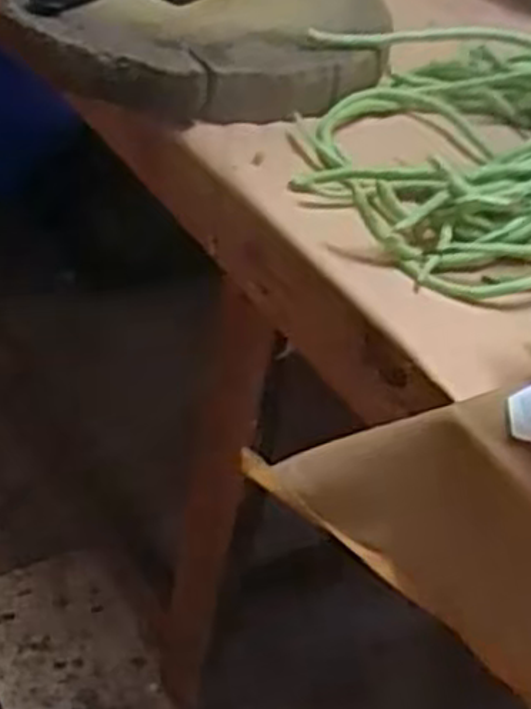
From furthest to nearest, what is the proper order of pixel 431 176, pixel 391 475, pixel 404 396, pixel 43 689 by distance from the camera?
1. pixel 43 689
2. pixel 431 176
3. pixel 404 396
4. pixel 391 475

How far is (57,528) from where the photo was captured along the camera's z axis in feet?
4.19

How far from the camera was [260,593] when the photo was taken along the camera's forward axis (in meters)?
1.23

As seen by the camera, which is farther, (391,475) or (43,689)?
(43,689)

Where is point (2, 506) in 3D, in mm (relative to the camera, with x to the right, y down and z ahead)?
(-363, 210, 1295)

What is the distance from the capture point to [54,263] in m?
1.66

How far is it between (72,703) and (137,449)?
36.7 centimetres

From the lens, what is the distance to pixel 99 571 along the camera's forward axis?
1.25 meters

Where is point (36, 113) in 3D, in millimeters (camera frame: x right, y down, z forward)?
(-367, -385, 1524)

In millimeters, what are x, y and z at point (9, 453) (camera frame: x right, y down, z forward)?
(-369, 143, 1358)

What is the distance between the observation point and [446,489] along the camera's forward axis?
54.6 centimetres

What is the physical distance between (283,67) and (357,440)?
1.214 feet

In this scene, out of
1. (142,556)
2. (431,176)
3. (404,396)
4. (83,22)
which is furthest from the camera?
(142,556)

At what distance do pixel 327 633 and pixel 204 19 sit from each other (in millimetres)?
765

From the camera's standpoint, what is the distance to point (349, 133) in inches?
31.87

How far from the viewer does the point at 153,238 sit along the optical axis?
162.2 cm

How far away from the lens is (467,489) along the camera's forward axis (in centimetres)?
54.0

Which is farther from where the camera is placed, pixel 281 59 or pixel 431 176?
pixel 281 59

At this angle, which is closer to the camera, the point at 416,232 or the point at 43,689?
the point at 416,232

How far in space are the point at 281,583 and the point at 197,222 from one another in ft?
1.98

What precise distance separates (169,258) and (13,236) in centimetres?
27.7

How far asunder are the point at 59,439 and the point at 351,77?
2.475 ft

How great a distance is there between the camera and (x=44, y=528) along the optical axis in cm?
127.5
